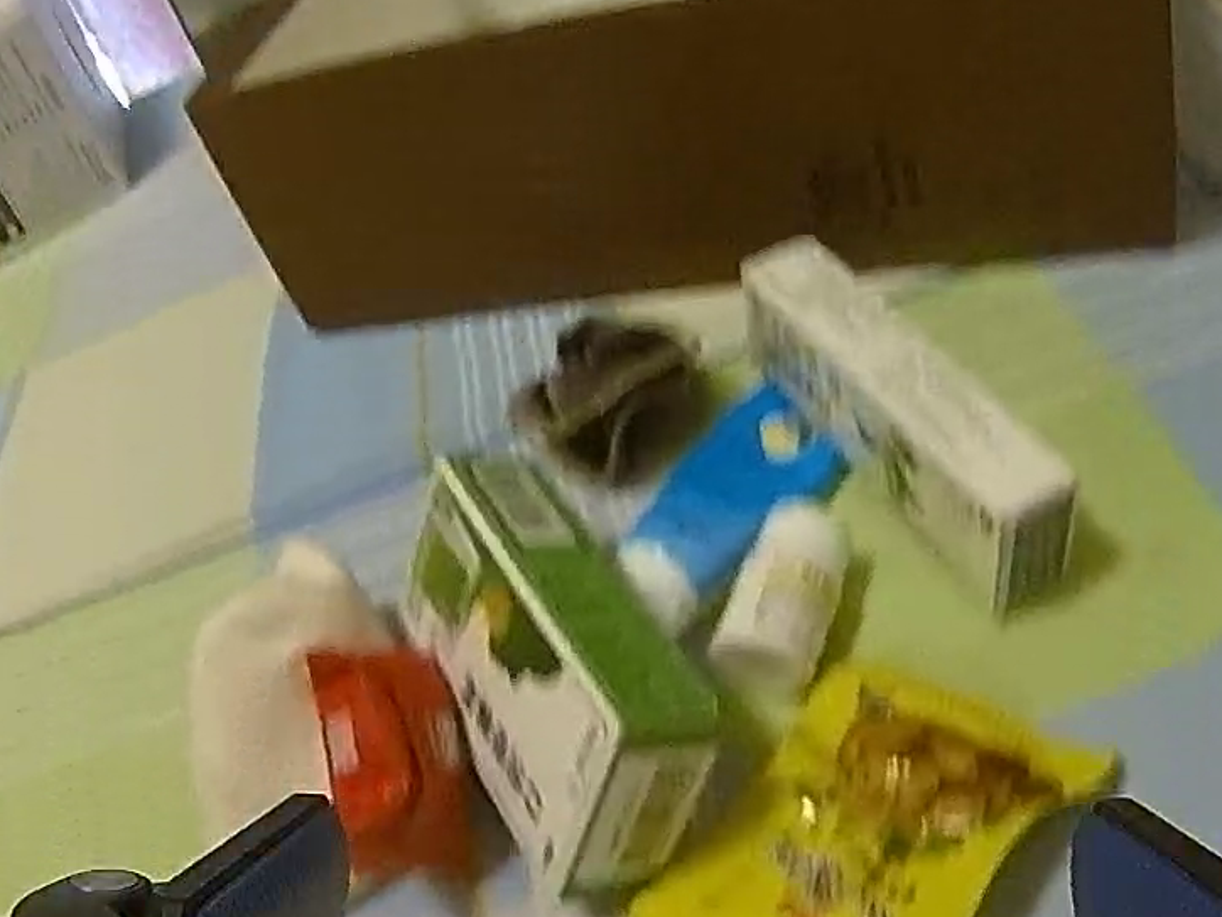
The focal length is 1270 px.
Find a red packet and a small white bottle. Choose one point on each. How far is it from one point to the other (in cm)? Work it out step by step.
Red packet: pixel (385, 755), depth ≈ 30.0 cm
Small white bottle: pixel (782, 595), depth ≈ 32.8 cm
Gap in the image plane ≈ 10.6 cm
Depth gap = 32.8 - 30.0 = 2.8 cm
Distance = √(gap in the image plane² + depth gap²) = √(10.6² + 2.8²) = 11.0 cm
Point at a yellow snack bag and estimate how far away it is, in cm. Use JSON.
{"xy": [875, 857], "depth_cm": 27.9}
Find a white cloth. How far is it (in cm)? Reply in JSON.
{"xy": [250, 679], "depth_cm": 32.2}
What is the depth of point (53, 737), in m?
0.40
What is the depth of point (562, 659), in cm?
28.7
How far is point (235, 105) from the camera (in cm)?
41.7
